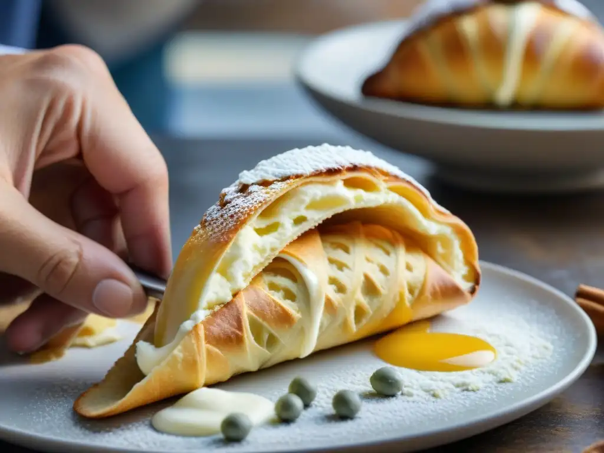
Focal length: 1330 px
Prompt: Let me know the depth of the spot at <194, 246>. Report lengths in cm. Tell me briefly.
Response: The camera is 41.3 cm from the spot at <194, 246>.

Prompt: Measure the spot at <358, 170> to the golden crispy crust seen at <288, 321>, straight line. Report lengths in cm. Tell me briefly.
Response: Straight line: 5.5 cm.

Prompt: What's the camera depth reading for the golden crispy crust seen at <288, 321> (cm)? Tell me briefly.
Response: Approximately 41.7 cm.

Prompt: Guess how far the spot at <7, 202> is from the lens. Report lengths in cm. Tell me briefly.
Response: Approximately 40.9 cm.

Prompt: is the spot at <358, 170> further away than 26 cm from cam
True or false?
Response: True

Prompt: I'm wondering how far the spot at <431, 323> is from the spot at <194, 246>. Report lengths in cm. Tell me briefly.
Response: 9.2 cm

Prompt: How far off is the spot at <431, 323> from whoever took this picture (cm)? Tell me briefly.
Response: It's 45.6 cm away.

